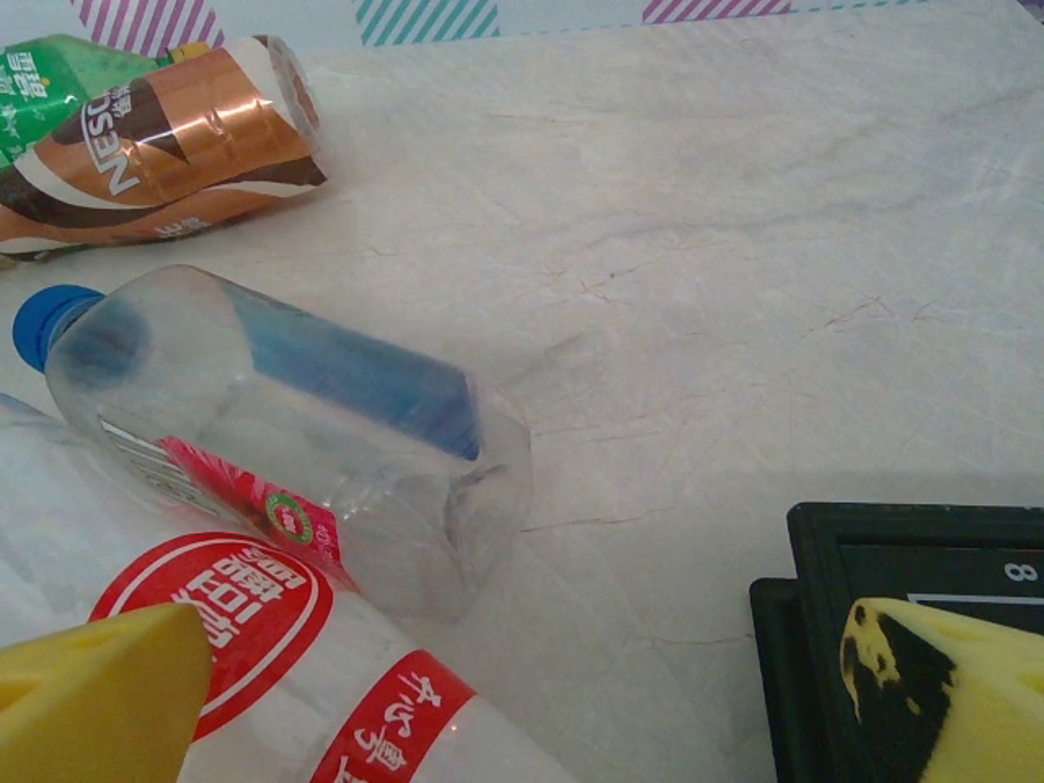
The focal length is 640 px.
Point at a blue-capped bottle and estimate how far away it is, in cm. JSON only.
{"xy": [376, 457], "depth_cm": 13.5}
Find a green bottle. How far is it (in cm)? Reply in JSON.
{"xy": [53, 74], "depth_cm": 26.0}
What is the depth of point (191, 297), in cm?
17.1
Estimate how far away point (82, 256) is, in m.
0.27
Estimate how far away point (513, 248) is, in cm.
25.1
